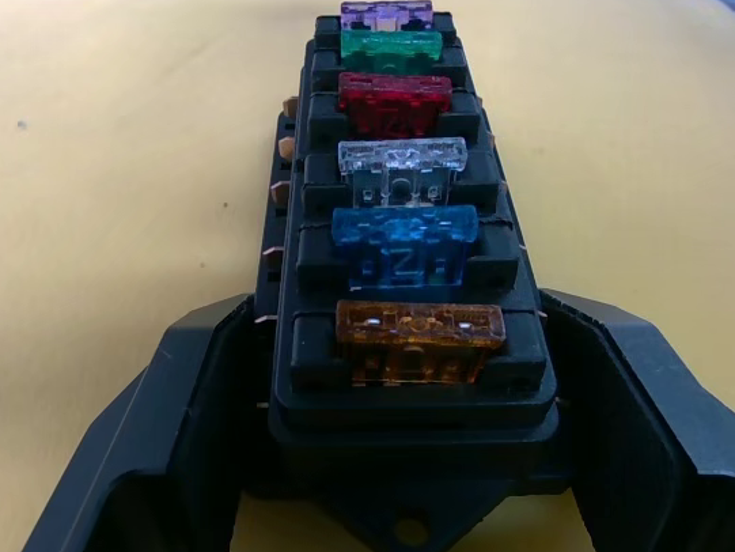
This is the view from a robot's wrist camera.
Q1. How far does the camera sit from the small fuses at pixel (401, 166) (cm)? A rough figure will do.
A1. 9 cm.

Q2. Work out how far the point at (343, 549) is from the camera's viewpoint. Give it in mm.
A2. 79 mm.

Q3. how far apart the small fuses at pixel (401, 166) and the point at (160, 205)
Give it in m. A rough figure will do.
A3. 0.06 m.

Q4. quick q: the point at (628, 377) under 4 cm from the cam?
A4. No.

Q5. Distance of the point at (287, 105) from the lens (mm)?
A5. 131 mm.

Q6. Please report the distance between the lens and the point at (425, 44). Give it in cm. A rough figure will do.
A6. 12 cm.

